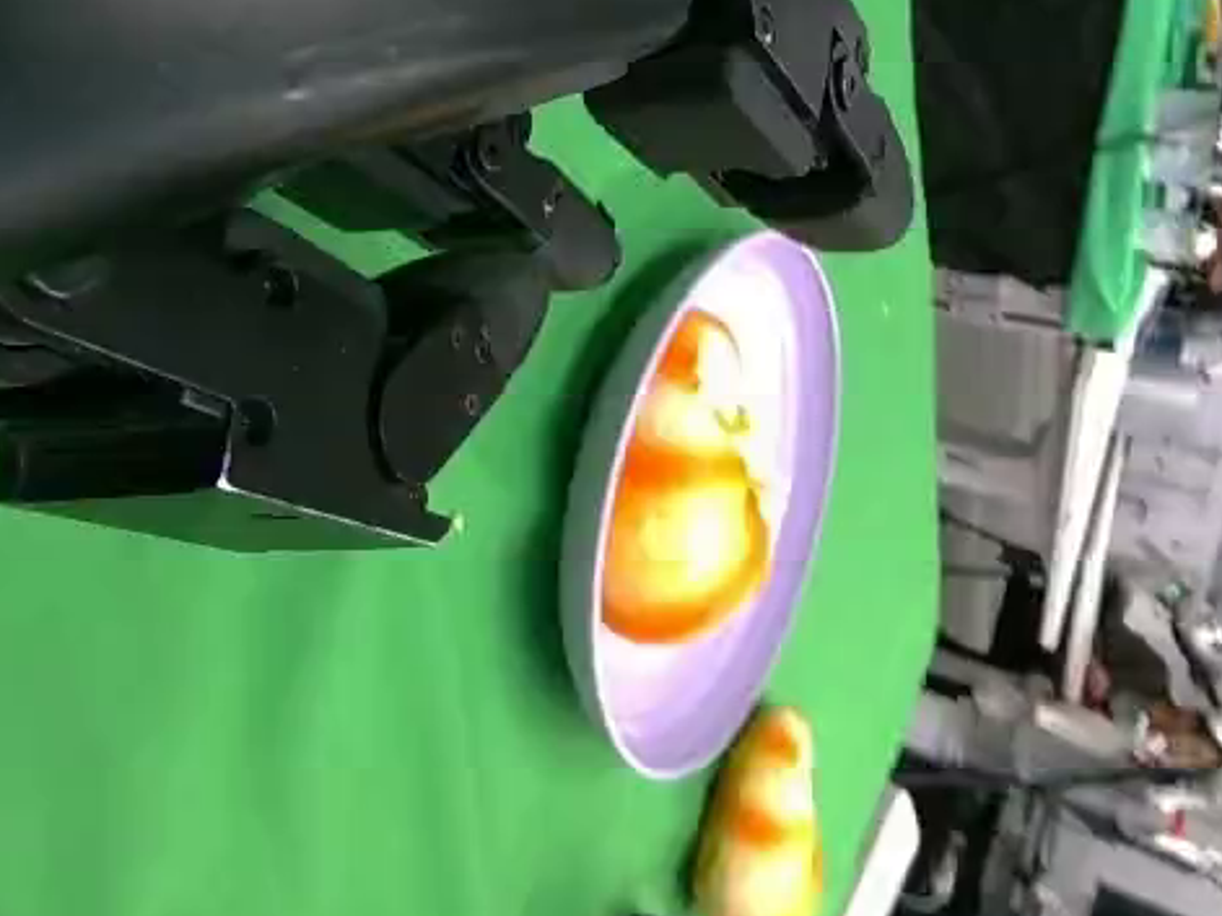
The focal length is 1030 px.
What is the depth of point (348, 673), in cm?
23.8
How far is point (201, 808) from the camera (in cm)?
20.5
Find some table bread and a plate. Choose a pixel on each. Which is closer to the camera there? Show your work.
Table bread: pixel (756, 860), depth: about 43.9 cm
Plate: pixel (649, 714), depth: about 36.7 cm
Depths: 36.7 < 43.9
Closer: plate
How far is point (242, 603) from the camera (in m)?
0.207
